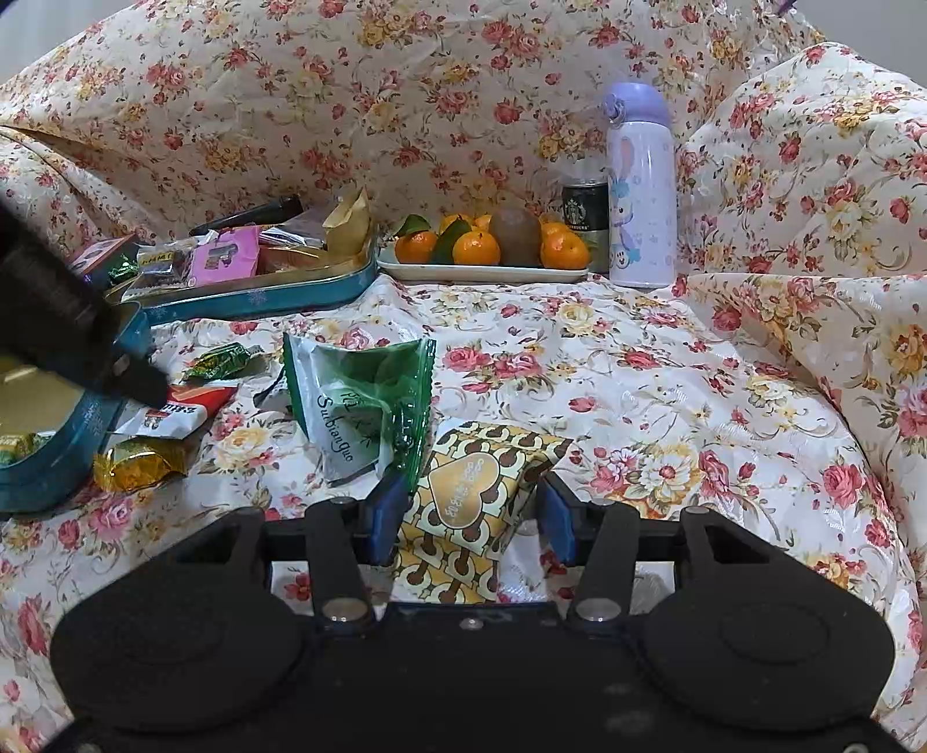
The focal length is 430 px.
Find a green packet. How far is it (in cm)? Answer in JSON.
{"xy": [362, 406], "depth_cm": 16.3}
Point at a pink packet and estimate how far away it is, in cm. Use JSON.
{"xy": [230, 257], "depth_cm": 32.4}
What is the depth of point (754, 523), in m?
0.142
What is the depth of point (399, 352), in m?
0.163
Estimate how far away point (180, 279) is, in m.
0.302
